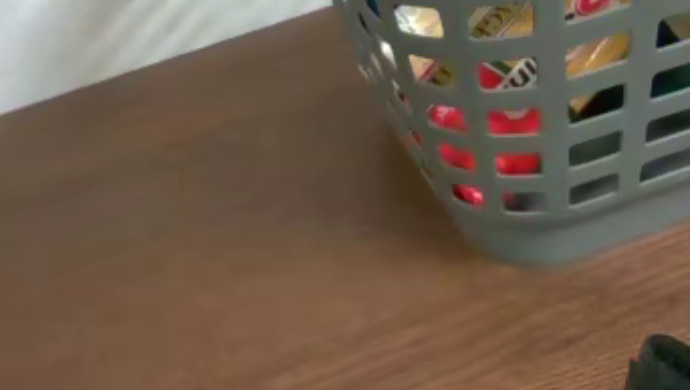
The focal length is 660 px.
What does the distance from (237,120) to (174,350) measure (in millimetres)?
210

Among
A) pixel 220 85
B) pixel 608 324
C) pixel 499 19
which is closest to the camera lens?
pixel 499 19

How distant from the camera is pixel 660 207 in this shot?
306 mm

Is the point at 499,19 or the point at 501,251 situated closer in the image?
the point at 499,19

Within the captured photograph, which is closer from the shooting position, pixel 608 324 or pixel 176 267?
pixel 608 324

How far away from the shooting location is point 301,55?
553 mm

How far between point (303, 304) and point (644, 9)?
0.207 metres

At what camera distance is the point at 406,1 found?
8.86 inches

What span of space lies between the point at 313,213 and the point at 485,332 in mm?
132

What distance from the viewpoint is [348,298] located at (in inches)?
13.13

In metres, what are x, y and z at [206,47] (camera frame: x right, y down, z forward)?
(-0.132, -0.141, 0.612)

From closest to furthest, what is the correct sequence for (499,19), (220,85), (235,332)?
(499,19)
(235,332)
(220,85)

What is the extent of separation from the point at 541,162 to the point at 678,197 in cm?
8.8

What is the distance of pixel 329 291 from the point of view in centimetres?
34.0

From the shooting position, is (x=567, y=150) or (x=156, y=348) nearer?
(x=567, y=150)

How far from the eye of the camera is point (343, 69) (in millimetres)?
517

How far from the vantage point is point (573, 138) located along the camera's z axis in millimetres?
252

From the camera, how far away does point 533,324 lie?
298mm

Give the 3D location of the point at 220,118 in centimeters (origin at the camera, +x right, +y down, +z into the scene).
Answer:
(-9.7, -6.0, 50.2)

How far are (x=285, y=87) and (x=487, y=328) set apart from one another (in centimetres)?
28.1

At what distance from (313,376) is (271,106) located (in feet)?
0.822

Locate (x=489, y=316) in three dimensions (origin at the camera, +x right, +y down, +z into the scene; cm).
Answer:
(6.5, 5.4, 30.6)

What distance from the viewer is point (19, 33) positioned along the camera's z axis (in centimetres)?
56.7
